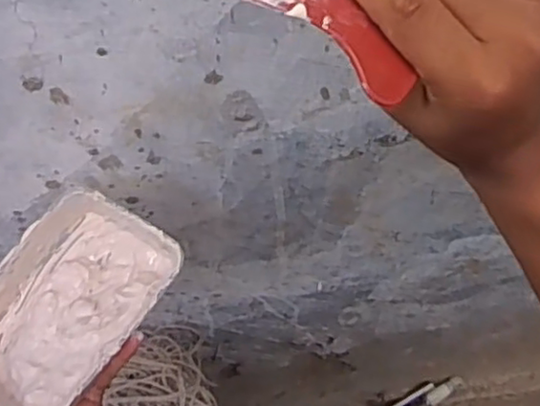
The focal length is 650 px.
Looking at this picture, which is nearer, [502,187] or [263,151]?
[502,187]

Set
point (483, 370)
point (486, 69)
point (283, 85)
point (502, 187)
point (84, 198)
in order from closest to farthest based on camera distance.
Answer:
point (486, 69), point (502, 187), point (283, 85), point (84, 198), point (483, 370)

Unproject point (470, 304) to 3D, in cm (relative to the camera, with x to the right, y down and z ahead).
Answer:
(30.2, 15.2, 97.7)

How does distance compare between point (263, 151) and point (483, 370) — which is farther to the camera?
point (483, 370)

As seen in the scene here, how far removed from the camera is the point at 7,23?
39.0 centimetres

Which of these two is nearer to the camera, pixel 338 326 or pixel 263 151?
pixel 263 151

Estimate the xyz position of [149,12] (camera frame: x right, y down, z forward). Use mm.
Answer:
(-74, -116, 398)

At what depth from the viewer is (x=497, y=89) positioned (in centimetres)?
24.5

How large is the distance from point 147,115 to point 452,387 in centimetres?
117.0

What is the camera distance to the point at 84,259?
1.709 ft

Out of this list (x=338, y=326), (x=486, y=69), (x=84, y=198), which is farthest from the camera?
(x=338, y=326)

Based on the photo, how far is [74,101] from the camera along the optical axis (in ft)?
1.51

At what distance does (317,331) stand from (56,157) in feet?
1.96

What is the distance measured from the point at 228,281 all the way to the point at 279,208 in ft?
0.59

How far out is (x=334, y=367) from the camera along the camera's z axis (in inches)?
47.69

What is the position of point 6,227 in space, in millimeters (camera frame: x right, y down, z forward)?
(-243, 22, 600)

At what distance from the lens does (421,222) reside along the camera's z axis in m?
0.72

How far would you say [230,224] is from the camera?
0.66 meters

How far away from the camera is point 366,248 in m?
0.75

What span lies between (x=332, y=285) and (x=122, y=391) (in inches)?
11.25

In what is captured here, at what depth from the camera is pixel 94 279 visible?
20.19 inches

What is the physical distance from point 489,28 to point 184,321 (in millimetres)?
704

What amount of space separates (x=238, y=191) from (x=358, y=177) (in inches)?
4.46
